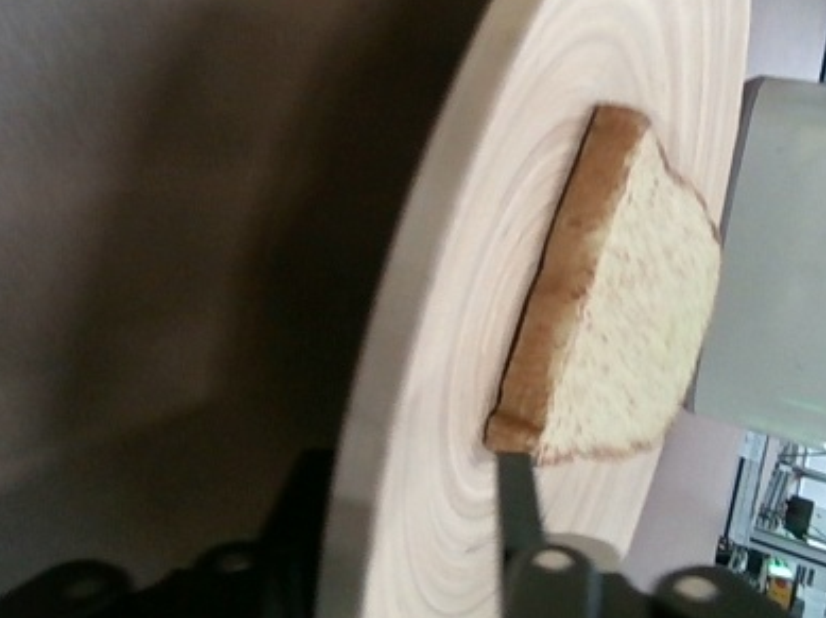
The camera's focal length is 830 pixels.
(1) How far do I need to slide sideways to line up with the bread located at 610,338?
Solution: 0.054 metres right.
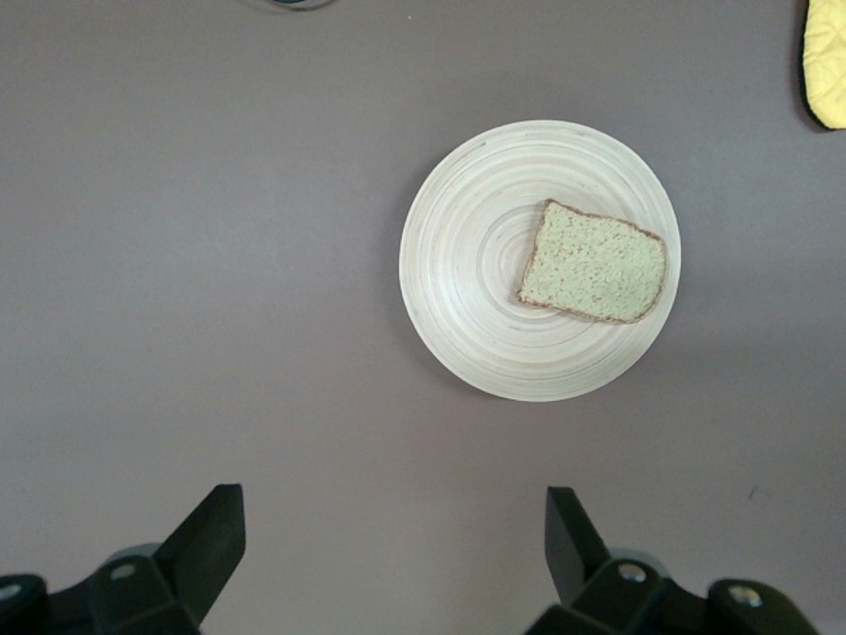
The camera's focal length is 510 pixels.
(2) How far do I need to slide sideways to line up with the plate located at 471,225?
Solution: 0.059 metres right.
